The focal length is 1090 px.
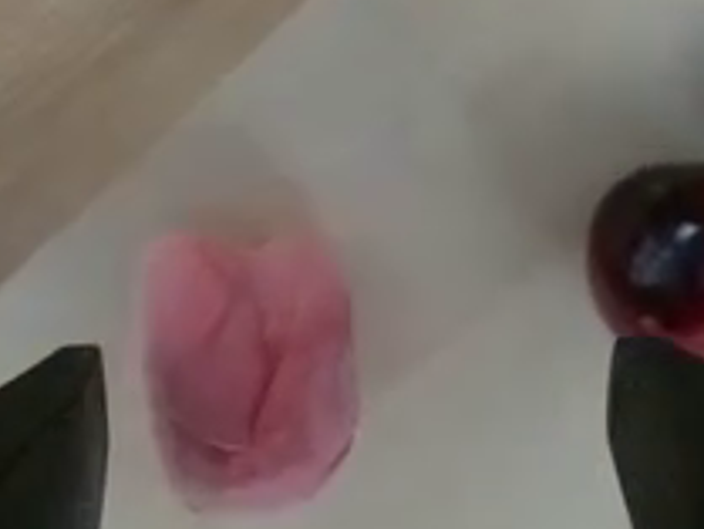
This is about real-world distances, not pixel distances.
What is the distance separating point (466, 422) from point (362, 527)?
0.021 metres

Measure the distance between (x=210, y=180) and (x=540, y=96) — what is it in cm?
4.0

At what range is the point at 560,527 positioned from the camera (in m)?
0.160

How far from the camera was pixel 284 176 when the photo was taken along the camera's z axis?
0.423ft

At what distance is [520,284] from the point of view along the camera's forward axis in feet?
0.462

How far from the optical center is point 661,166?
0.130 m

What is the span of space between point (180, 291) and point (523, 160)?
0.145 ft

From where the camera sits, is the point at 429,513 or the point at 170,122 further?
the point at 429,513

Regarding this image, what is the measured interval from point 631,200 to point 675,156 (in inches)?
0.52

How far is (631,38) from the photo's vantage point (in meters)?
0.128

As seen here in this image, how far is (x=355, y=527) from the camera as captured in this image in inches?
6.07

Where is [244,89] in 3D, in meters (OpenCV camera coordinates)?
(-0.012, -0.020, 0.123)

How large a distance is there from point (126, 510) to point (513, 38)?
7.9 cm

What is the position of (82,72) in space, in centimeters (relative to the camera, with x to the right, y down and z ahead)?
(-3.0, -2.1, 11.9)

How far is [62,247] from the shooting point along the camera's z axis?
12.8cm

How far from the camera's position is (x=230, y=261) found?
0.130 metres

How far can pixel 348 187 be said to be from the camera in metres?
0.131

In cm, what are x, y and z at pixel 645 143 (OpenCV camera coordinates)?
(3.5, -1.5, 13.5)

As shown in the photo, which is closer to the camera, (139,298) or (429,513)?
(139,298)
